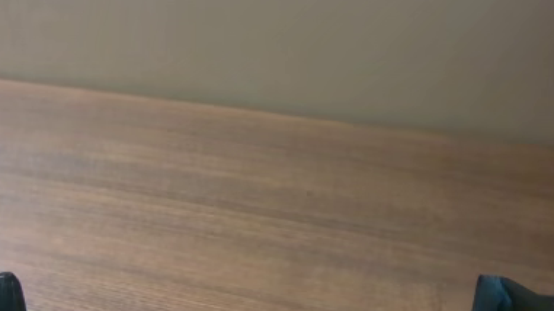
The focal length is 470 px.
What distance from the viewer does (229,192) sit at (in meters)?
0.466

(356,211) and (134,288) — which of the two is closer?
(134,288)

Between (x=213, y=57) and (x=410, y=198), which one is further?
(x=213, y=57)

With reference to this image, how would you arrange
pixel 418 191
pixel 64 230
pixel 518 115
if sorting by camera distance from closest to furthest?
pixel 64 230
pixel 418 191
pixel 518 115

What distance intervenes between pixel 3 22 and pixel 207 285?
21.17 inches

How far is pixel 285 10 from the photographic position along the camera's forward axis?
0.587 m

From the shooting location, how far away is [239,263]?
14.88 inches

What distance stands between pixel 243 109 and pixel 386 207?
0.262 metres

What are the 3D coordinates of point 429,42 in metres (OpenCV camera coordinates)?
(0.188, -0.139, 0.581)

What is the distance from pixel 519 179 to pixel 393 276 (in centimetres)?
23.9

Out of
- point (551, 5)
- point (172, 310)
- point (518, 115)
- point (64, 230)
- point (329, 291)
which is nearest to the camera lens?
point (172, 310)

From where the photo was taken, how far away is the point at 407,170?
0.530 metres

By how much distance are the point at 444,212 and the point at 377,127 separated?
0.613 ft

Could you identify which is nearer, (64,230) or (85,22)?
(64,230)

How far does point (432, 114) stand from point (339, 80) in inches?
5.08

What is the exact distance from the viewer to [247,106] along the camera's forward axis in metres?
0.653

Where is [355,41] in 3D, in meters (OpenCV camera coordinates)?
(0.099, -0.145, 0.593)

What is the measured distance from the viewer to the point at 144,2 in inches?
23.91

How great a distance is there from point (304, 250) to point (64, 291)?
0.186 meters

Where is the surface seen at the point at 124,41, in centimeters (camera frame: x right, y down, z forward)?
(-21.3, -15.9, 63.9)

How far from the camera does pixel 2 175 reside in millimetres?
462

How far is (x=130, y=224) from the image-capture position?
1.348ft

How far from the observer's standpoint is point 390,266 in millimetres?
389
